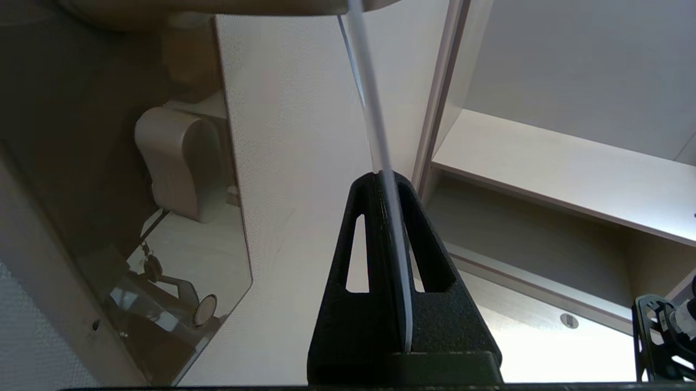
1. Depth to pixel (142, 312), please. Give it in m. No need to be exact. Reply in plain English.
Pixel (142, 312) sits 0.17 m from the camera.
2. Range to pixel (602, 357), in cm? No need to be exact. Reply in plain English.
The distance between the lens and pixel (602, 357) is 104 cm.
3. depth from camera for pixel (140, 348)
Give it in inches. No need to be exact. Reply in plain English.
The depth of pixel (140, 348) is 7 in.
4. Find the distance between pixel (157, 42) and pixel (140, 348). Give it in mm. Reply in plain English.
The Euclidean distance from pixel (157, 42) to pixel (140, 348) measures 148 mm.
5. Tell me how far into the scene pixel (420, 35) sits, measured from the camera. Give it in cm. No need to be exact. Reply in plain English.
Along the camera's viewing axis, pixel (420, 35) is 60 cm out.
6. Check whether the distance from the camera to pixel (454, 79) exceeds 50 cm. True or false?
True.
